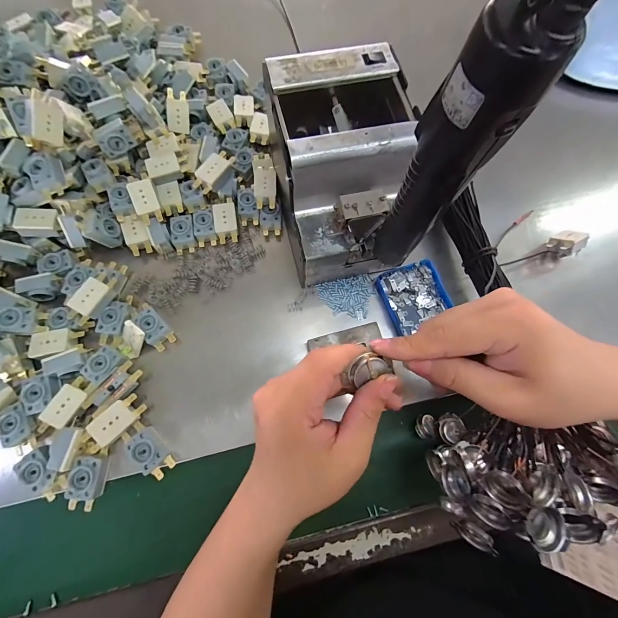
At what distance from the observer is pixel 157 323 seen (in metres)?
0.331

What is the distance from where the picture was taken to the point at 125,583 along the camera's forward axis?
308 millimetres

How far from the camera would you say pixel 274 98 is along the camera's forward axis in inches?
10.73

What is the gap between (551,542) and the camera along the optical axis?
192 mm

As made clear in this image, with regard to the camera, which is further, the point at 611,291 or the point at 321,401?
the point at 611,291

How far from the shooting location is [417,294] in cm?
36.4

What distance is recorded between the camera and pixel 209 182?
358 mm

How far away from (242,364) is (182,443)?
0.335 ft

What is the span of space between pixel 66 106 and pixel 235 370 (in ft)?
1.145

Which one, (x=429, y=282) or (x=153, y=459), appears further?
(x=429, y=282)

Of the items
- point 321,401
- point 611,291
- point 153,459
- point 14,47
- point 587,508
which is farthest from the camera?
point 611,291

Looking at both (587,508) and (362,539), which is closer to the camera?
(587,508)

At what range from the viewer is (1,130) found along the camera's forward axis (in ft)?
1.058

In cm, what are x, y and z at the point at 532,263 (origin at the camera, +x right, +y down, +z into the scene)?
(30.2, -6.2, 40.8)

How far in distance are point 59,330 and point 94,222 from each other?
0.412 ft

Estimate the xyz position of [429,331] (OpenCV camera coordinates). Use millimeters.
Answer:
(72, 13, 180)

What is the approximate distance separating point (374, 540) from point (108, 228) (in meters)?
0.450

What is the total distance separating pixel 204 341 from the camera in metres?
0.355

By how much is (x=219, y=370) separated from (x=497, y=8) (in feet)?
1.149

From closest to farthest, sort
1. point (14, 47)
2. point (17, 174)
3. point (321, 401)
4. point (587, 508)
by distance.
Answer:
point (321, 401) → point (587, 508) → point (17, 174) → point (14, 47)

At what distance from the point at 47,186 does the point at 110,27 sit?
0.284 m

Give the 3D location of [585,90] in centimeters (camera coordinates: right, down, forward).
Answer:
(46.5, -36.7, 50.8)

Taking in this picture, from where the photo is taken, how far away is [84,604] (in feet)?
0.988
